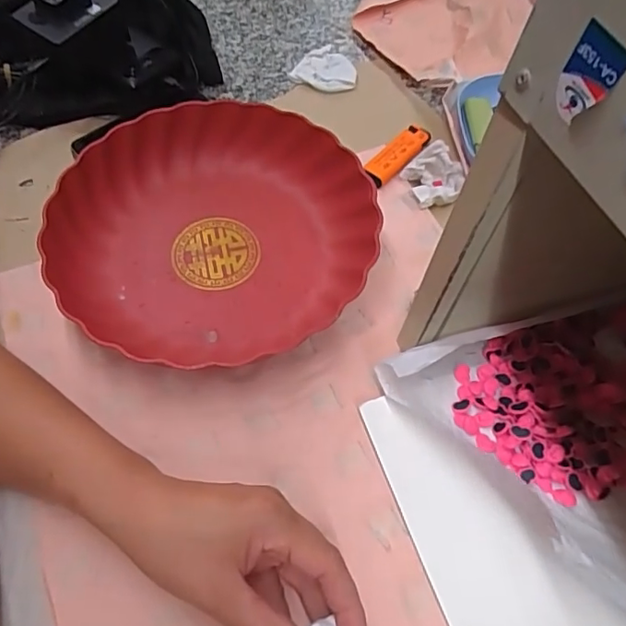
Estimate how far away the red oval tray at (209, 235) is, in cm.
42.7
